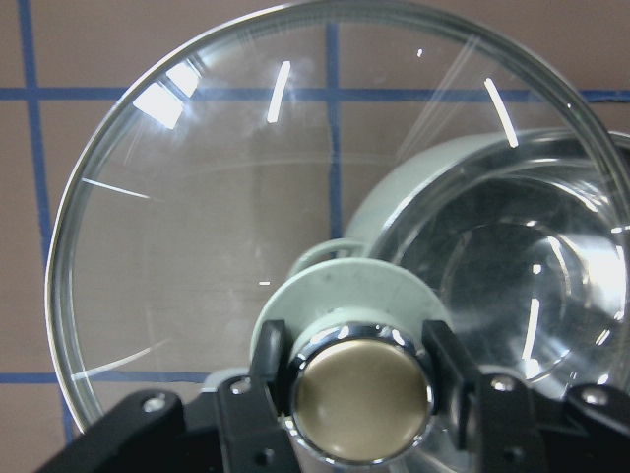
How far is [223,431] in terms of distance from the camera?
0.09 meters

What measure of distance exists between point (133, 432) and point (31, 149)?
0.35m

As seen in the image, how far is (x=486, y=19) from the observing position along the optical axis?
0.35m

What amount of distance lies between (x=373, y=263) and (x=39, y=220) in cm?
33.8

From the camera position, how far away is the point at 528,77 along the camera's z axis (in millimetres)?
178

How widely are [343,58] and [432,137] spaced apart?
0.09 m

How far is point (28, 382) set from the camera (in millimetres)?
397

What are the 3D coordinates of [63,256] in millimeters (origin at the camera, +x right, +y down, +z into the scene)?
(-103, 9, 183)

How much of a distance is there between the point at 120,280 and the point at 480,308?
0.879 feet

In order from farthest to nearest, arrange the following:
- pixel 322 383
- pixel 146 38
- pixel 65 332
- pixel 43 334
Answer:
pixel 43 334
pixel 146 38
pixel 65 332
pixel 322 383

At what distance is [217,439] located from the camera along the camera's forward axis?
0.10m

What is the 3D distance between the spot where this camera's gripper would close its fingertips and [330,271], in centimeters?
3.1

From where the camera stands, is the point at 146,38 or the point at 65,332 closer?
the point at 65,332

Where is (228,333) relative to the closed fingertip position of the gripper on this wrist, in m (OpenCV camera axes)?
(-0.093, 0.047, 0.241)

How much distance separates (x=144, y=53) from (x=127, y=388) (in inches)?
10.64

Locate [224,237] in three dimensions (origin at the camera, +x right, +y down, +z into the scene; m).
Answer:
(-0.081, 0.002, 0.382)

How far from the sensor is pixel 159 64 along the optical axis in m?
0.17

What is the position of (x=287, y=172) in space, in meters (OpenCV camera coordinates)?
(-0.028, -0.050, 0.373)

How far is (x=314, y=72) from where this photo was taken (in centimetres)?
35.9

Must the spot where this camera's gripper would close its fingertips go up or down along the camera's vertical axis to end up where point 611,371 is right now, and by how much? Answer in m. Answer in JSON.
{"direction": "down", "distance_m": 0.024}

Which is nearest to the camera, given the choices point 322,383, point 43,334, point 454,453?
point 322,383

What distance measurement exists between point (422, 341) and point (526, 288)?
0.11m

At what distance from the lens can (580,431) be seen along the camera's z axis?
9.8 centimetres

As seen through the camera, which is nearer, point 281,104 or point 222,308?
point 281,104

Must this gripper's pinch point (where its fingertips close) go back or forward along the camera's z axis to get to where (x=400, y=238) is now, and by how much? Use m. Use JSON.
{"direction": "forward", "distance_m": 0.032}

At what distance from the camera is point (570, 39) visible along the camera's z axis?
0.35 meters
